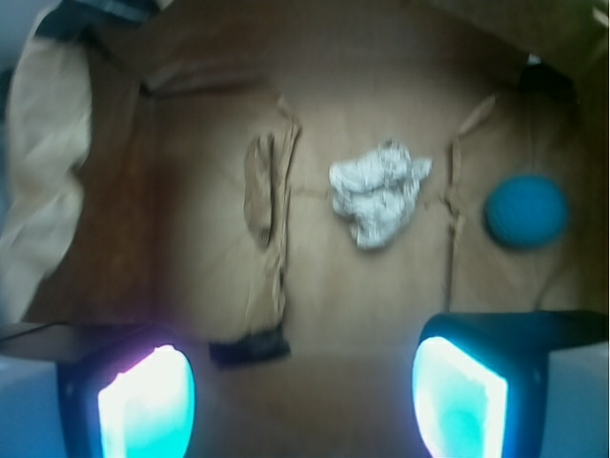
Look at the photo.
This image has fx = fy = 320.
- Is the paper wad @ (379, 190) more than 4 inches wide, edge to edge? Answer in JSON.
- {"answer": false}
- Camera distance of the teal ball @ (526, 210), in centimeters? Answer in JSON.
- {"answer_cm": 15.5}
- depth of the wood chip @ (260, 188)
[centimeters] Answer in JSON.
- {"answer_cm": 17.3}
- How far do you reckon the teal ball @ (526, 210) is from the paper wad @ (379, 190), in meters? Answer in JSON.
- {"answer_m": 0.079}
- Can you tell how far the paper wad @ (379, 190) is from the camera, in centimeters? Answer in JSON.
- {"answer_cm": 15.3}
